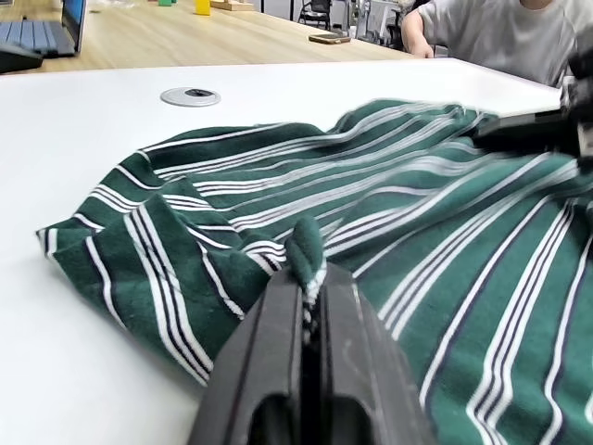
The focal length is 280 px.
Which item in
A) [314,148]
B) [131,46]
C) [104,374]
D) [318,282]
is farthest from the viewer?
[131,46]

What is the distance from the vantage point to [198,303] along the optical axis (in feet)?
0.314

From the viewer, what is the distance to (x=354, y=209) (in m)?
0.147

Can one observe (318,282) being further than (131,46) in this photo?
No

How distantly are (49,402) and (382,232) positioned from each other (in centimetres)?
14.6

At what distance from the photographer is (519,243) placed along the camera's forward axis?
0.519ft

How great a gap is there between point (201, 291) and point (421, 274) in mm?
86

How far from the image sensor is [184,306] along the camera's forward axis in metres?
0.095

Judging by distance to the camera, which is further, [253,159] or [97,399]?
[253,159]

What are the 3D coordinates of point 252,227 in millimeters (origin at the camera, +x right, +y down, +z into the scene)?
(-23, -6, 128)

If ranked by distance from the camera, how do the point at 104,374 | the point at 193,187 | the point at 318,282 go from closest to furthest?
the point at 318,282 < the point at 104,374 < the point at 193,187

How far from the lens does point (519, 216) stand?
172mm

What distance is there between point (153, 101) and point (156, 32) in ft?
1.335

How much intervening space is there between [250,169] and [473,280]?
14.9 cm

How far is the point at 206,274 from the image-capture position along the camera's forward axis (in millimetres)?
102

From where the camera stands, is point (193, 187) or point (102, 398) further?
point (193, 187)

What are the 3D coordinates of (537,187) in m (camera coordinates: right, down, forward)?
(0.153, -0.035, 0.183)

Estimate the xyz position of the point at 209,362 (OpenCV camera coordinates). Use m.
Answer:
(-0.028, 0.037, 0.086)

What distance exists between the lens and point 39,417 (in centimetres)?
9.2

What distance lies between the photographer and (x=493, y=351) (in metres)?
0.098

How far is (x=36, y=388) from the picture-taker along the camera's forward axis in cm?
9.7

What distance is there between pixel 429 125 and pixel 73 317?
0.275 m

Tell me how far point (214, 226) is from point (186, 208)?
1.9cm
